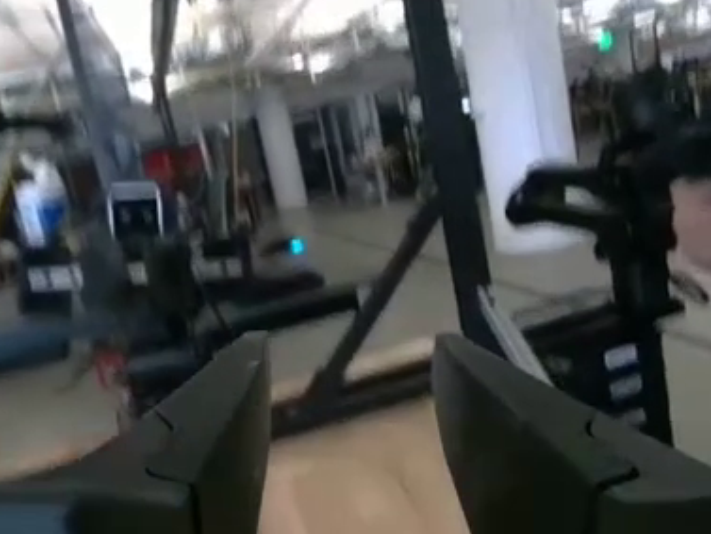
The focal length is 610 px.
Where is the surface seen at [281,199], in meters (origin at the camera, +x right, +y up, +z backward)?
(-0.617, 0.561, -5.007)

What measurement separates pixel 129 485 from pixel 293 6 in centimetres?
523.0

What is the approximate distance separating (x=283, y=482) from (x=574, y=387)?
1.331ft

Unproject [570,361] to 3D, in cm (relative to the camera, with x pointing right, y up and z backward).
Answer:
(26.6, -11.7, -79.3)

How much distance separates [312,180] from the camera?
502.4cm

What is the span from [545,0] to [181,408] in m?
3.923

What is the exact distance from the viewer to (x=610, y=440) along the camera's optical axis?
7.0cm

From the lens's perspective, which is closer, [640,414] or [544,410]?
[544,410]

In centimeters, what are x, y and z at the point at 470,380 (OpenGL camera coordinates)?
(1.6, -1.6, -9.0)

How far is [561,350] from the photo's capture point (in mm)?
787

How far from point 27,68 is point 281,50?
6.349ft

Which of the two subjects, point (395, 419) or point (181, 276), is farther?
point (395, 419)

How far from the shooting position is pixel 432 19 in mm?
678

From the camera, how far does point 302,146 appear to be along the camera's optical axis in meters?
4.997

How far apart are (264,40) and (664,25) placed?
3084 millimetres

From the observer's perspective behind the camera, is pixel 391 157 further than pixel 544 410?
Yes

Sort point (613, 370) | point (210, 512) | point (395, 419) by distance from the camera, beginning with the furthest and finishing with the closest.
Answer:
point (613, 370) > point (395, 419) > point (210, 512)

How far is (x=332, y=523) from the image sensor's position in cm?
51.5

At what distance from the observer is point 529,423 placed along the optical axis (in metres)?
0.074

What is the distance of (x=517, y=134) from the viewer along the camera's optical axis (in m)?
3.591

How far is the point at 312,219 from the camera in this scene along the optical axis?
15.722ft

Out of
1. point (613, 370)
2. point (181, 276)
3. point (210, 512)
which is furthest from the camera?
point (613, 370)

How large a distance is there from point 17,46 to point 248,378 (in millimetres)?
4689
